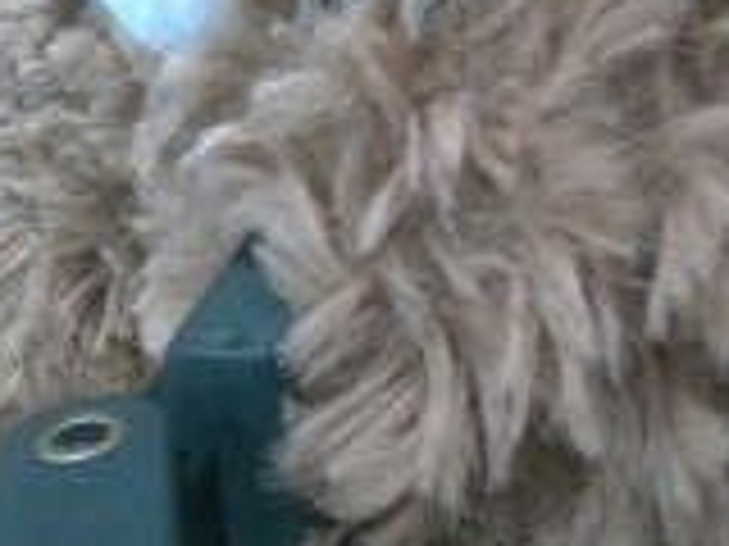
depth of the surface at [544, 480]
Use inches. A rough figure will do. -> 3 in.
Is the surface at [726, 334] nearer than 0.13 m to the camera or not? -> Yes.
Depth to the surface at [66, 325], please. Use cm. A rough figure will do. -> 15 cm.
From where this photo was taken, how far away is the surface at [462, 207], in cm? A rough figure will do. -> 7 cm.
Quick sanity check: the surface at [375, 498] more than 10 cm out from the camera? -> No.
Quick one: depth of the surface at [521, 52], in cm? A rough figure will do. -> 7 cm.
